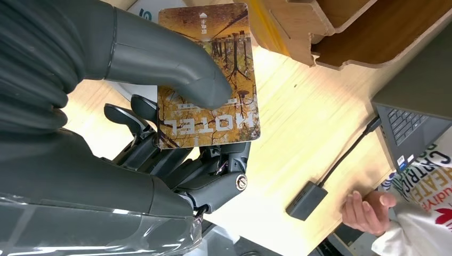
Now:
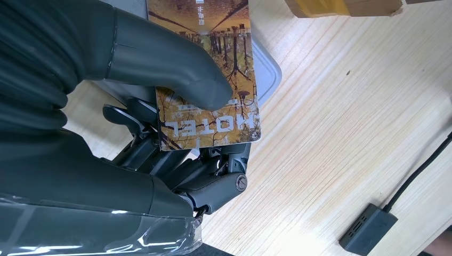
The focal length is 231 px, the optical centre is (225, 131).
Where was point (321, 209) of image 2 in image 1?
[274, 185]
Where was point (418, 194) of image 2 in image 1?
[343, 174]
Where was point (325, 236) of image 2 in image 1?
[276, 205]
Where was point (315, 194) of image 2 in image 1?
[270, 174]
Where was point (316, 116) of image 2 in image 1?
[273, 115]
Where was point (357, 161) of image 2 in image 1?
[301, 149]
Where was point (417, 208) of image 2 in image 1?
[342, 184]
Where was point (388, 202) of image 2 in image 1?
[322, 180]
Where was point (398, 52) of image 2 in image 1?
[330, 72]
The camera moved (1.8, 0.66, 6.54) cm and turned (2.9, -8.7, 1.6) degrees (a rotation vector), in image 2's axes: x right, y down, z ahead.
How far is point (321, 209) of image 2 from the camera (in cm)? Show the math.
Match in image 1: (274, 185)
Lens distortion: small
Corrected for the turn = (274, 185) rotated by (-2.9, 8.7, -1.6) degrees = (315, 198)
Shift in y = 198 - 209 = -11 px
Pixels from centre = 198 - 131 = 67 px
Depth = (focal length × move down - pixels from centre × move ahead) / shift = (231 × 0.66 - 67 × 6.54) / (-11) = (152.46 - 438.18) / (-11) = -285.72 / (-11) = 26.0 cm
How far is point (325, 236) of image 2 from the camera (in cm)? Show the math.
Match in image 1: (276, 205)
Lens distortion: small
Corrected for the turn = (276, 205) rotated by (-2.9, 8.7, -1.6) degrees = (318, 220)
Shift in y = 220 - 236 = -16 px
Pixels from centre = 220 - 131 = 89 px
Depth = (focal length × move down - pixels from centre × move ahead) / shift = (231 × 0.66 - 89 × 6.54) / (-16) = (152.46 - 582.06) / (-16) = -429.6 / (-16) = 26.9 cm
